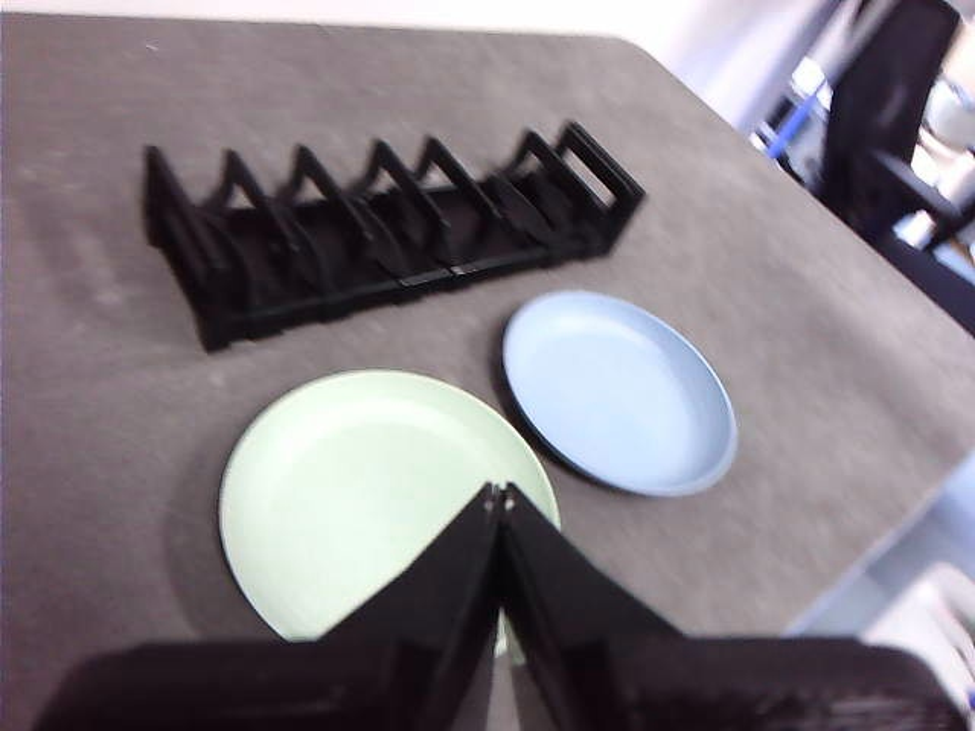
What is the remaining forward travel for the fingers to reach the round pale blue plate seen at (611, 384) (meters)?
Estimated 0.413 m.

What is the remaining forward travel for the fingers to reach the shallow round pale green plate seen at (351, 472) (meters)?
Estimated 0.263 m.

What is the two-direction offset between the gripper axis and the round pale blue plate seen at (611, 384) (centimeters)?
The sideways and vertical offset from the gripper's axis to the round pale blue plate seen at (611, 384) is 9.3 cm to the right and 14.1 cm down.

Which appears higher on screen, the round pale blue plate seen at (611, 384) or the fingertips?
The round pale blue plate seen at (611, 384) is higher in the picture.

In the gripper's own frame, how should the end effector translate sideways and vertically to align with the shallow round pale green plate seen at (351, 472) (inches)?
Move 3.6 in to the left and 5.5 in down.

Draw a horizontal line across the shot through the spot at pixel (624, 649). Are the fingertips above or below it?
In the shot, the fingertips are above the spot at pixel (624, 649).

